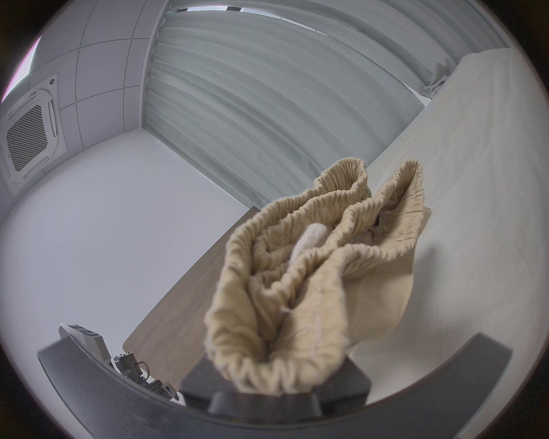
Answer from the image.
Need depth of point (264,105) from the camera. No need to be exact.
The camera is separated from point (264,105) by 882 millimeters.
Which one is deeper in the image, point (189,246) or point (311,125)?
Of the two, point (311,125) and point (189,246), the farther is point (189,246).
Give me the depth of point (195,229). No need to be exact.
In camera coordinates, point (195,229) has a depth of 1115 millimeters.
